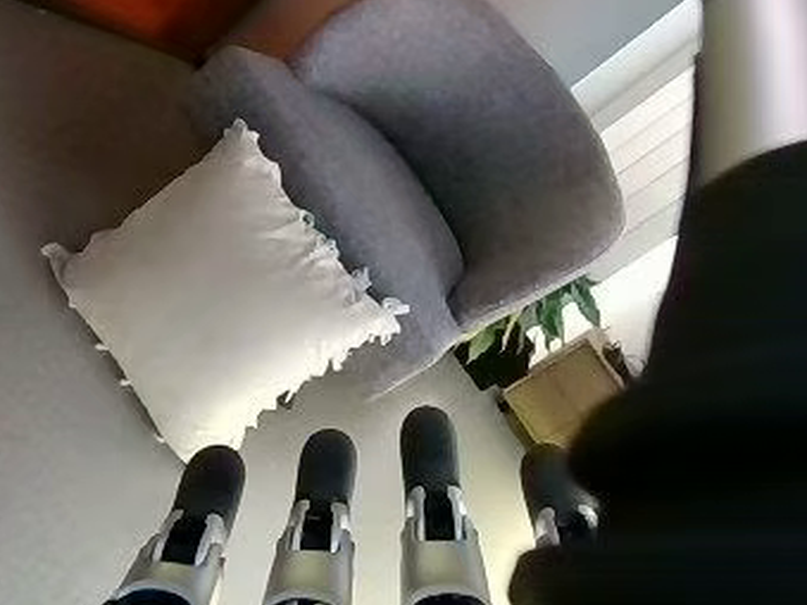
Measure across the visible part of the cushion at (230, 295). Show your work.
Actual size ≈ 37.4 cm
Edges: (159, 193), (295, 388)
Apparent size = √((295 - 159)² + (388 - 193)²) = 238 px
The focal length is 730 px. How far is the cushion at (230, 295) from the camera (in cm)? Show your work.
Depth = focal length · actual size / apparent size = 730 · 37.4 / 238 = 114.7 cm
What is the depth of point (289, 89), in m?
1.337
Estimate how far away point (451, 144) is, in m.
1.754
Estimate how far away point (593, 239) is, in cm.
142.6
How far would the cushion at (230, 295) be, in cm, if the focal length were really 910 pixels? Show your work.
Depth = focal length · actual size / apparent size = 910 · 37.4 / 238 = 143.0 cm
